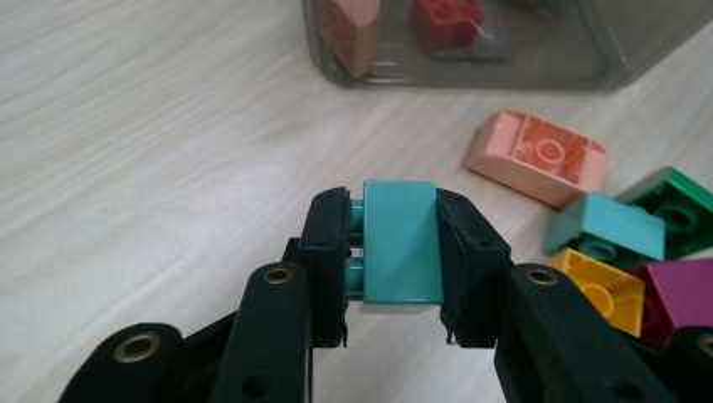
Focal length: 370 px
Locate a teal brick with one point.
<402, 242>
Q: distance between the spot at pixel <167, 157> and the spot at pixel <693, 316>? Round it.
Estimated: 24 cm.
